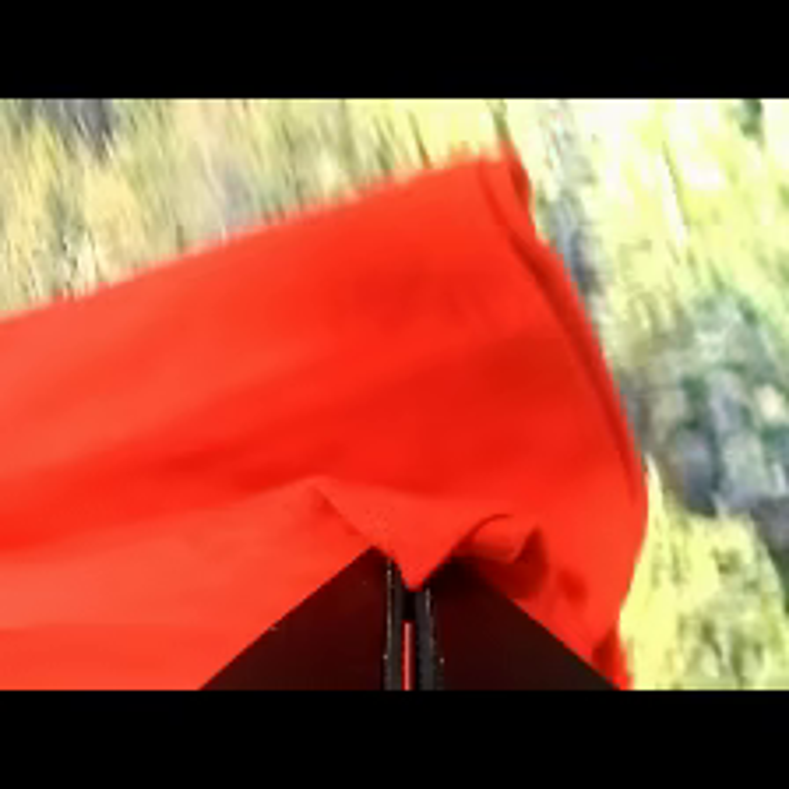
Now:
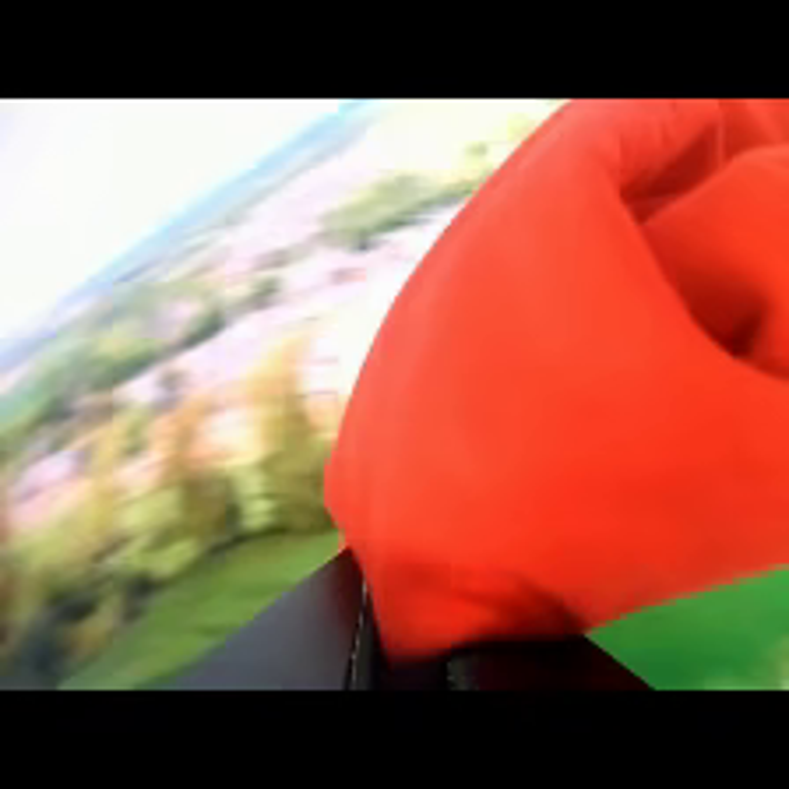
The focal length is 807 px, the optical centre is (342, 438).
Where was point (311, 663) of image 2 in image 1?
on the gripper
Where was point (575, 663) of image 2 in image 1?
on the gripper
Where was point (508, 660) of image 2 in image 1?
on the gripper
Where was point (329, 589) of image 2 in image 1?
on the gripper
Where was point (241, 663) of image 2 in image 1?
on the gripper
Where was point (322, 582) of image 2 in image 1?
on the gripper
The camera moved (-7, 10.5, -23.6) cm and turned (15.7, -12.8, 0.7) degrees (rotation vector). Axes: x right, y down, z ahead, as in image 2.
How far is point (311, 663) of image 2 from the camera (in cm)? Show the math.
Match in image 1: it moves with the camera, so can't triangulate
Depth by eye ≈ 10.8 cm
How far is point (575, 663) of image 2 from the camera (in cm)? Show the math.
Match in image 1: it moves with the camera, so can't triangulate
Depth by eye ≈ 10.6 cm
